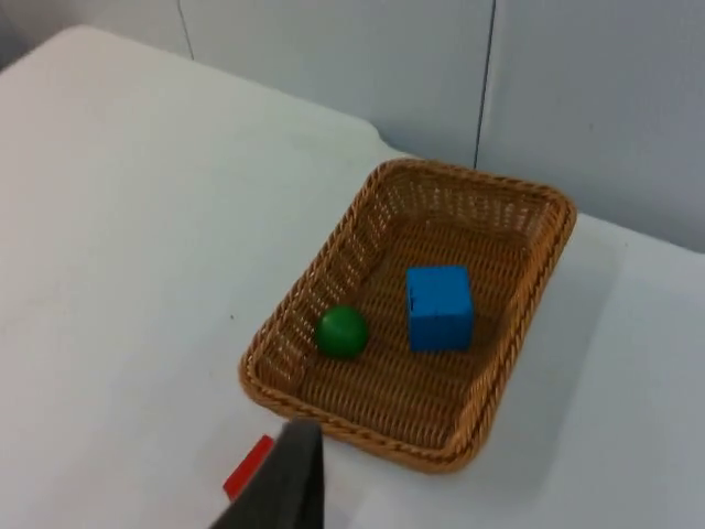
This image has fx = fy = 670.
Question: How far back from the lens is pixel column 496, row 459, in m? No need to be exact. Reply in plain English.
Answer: It's 0.52 m away.

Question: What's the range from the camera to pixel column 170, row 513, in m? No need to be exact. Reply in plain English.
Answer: Somewhere near 0.51 m.

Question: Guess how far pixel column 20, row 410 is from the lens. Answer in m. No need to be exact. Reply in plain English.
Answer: 0.57 m or so.

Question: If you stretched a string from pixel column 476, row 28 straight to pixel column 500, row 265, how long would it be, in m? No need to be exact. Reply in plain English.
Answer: That's roughly 0.22 m.

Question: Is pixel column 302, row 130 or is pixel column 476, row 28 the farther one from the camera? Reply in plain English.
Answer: Pixel column 302, row 130 is more distant.

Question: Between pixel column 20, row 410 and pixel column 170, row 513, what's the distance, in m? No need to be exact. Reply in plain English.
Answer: Approximately 0.17 m.

